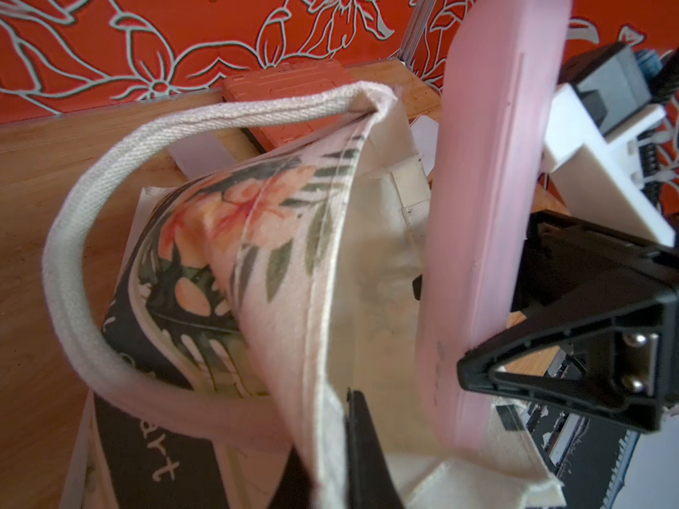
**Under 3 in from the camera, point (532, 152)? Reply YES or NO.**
NO

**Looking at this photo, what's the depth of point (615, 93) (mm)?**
137 mm

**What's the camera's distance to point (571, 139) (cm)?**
12.7 cm

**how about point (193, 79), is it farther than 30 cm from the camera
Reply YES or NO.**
YES

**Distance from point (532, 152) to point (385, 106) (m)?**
0.059 m

